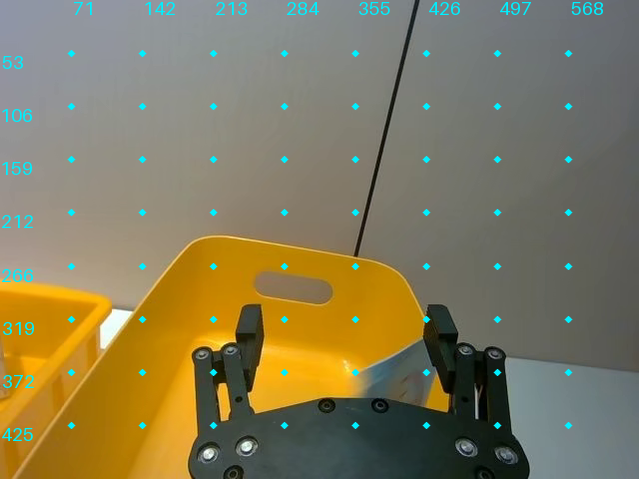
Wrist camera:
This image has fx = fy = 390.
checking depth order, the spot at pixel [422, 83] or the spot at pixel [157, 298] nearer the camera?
The spot at pixel [157, 298].
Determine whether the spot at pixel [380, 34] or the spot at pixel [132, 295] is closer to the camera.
The spot at pixel [380, 34].
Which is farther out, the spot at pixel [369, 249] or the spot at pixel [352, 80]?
The spot at pixel [369, 249].
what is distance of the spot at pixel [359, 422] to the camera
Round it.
4 in.
